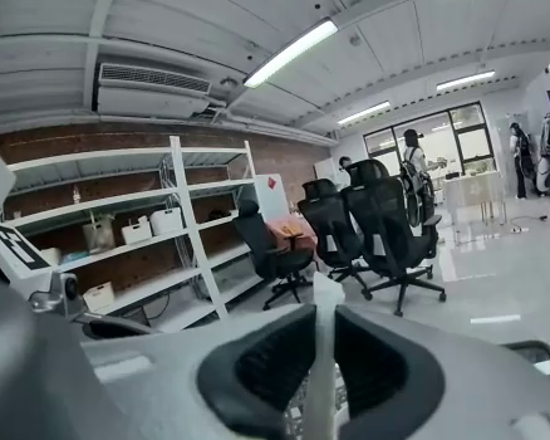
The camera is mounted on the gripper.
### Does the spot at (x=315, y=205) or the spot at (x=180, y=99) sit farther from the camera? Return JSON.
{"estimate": "spot at (x=180, y=99)"}

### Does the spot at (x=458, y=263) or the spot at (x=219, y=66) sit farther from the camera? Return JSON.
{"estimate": "spot at (x=219, y=66)"}

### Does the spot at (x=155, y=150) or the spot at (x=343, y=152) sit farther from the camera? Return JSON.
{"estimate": "spot at (x=343, y=152)"}

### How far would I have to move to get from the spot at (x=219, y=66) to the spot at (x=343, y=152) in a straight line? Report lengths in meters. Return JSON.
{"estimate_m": 4.0}

